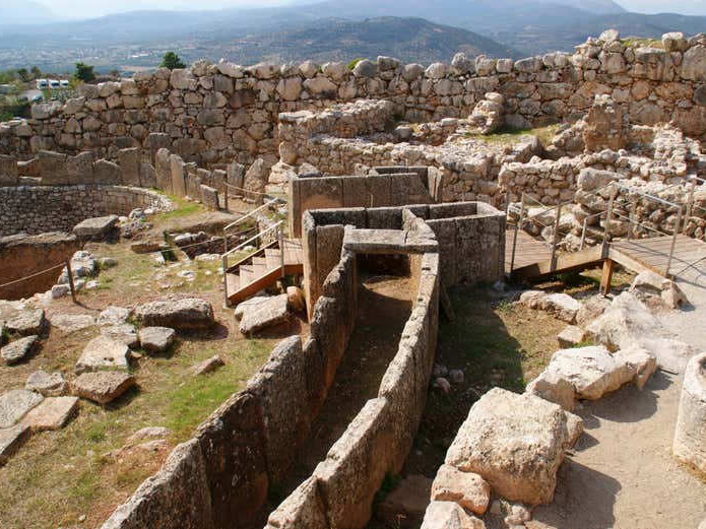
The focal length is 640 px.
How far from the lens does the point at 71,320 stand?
34.1ft

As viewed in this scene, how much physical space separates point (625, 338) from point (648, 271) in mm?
1862

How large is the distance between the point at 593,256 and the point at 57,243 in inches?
449

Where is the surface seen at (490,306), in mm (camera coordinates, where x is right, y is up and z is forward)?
(2006, -609, 9344)

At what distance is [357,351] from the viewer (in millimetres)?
8258

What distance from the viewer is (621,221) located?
11.1 meters

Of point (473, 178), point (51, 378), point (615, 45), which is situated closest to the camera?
point (51, 378)

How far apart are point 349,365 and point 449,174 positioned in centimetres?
711

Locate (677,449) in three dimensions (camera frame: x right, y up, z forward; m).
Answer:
(2.65, -1.51, 5.23)

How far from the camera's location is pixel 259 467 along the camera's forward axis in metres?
5.56

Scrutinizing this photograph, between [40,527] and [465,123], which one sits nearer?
[40,527]

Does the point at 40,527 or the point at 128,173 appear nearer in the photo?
the point at 40,527

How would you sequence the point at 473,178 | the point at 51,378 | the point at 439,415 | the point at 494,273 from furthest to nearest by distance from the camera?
the point at 473,178 > the point at 494,273 > the point at 51,378 > the point at 439,415

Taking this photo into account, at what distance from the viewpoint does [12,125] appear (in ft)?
68.2

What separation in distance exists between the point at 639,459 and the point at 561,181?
8.51 m

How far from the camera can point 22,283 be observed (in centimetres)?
1386

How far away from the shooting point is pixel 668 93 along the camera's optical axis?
1619 cm

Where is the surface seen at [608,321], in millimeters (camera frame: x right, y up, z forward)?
(2928, -650, 7313)

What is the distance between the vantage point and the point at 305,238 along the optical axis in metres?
9.51

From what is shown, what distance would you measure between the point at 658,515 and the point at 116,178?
1731 cm

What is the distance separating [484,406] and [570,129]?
36.6 ft

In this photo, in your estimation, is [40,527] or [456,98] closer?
[40,527]

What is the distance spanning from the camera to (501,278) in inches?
397
